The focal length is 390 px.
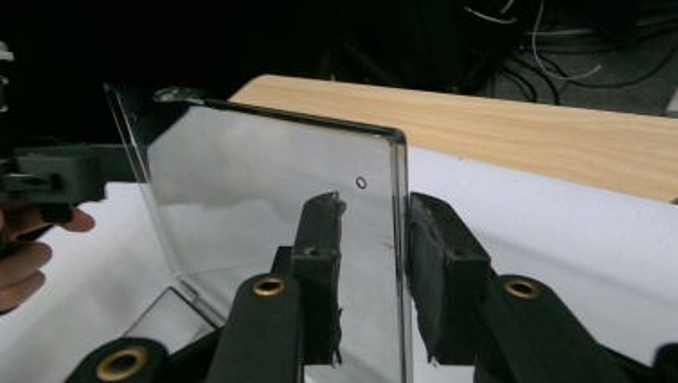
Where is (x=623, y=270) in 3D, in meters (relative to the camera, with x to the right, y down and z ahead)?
(0.144, 0.040, 0.198)

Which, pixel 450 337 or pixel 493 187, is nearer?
pixel 450 337

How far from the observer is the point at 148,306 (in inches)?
12.25

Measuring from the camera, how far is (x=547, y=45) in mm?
1481

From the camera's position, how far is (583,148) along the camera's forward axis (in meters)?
0.287

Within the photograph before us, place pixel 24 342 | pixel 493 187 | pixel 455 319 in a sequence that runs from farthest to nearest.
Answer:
pixel 24 342
pixel 493 187
pixel 455 319

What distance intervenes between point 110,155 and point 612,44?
1.633m

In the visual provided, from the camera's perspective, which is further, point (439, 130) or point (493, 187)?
point (439, 130)

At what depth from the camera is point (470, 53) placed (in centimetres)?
136.3

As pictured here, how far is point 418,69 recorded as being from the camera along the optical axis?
55.49 inches

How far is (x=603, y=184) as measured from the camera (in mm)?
262

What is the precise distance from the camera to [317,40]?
1.331 m

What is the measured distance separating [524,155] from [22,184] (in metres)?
0.323

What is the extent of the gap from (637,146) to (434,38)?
113.2 centimetres

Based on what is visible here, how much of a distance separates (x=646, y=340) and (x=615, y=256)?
0.148ft

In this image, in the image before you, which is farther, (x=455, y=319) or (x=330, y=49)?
(x=330, y=49)

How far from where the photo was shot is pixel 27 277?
0.235 meters

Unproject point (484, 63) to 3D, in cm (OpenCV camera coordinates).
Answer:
(51.8, -45.5, 140.0)

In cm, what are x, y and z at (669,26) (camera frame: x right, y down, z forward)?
(109.2, -54.7, 130.5)

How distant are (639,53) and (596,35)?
0.178 meters

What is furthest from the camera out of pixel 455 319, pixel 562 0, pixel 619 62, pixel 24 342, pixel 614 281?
pixel 562 0

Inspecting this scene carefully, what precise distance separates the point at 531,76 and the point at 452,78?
11.61 inches

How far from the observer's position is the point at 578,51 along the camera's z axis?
1399 mm
